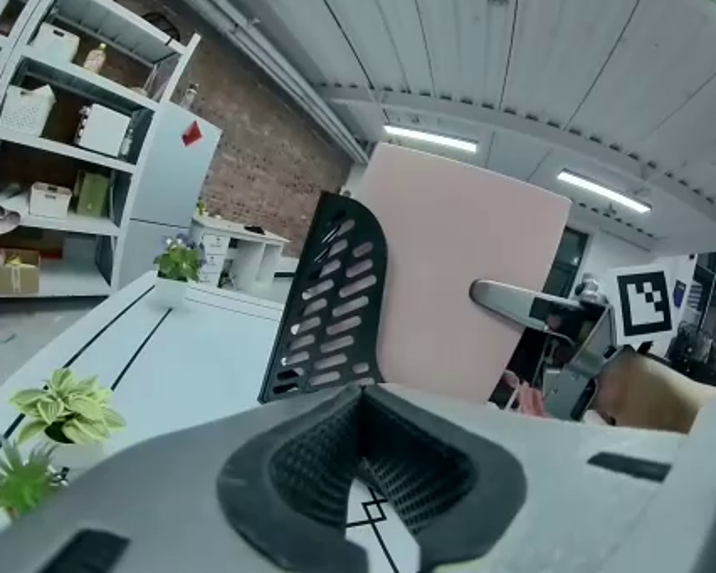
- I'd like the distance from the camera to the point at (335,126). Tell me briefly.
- The point at (335,126) sits about 3.38 m away.
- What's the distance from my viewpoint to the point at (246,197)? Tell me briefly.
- Around 3.00 m.
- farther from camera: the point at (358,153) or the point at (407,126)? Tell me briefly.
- The point at (358,153) is further.
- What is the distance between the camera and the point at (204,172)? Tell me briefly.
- Approximately 1.76 m.
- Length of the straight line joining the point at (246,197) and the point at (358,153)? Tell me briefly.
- It's about 2.25 m.
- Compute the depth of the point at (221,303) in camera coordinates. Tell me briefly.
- Depth: 0.61 m.
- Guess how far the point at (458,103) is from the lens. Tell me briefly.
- Depth: 2.35 m.
